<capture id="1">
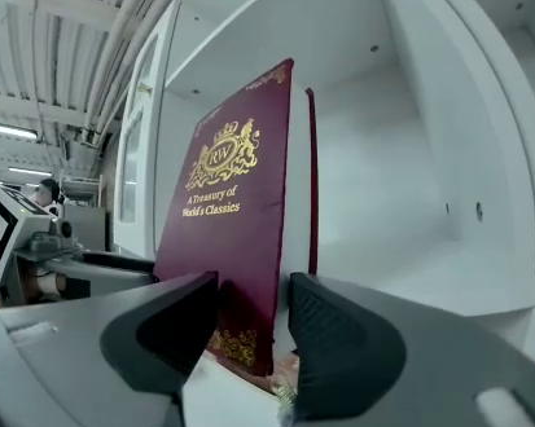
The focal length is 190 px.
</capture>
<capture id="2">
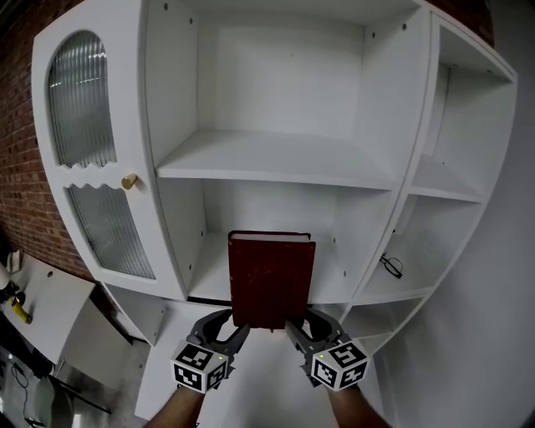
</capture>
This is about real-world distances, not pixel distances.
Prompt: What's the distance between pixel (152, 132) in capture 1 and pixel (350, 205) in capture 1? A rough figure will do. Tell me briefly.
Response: About 371 millimeters, straight-line.

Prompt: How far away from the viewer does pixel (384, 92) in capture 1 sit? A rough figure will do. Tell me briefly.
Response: Roughly 275 millimeters.

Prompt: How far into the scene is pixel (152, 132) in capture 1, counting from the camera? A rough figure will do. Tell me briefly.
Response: Depth: 289 millimeters.

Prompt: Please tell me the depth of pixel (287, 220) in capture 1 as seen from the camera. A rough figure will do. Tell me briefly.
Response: About 104 millimeters from the camera.

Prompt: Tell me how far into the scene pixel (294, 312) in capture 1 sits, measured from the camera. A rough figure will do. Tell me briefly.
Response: Around 95 millimeters.

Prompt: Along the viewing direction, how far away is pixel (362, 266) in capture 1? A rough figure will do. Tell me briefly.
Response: Looks like 328 millimeters.

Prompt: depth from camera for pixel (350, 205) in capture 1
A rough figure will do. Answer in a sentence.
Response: The camera is 333 millimeters from pixel (350, 205) in capture 1.

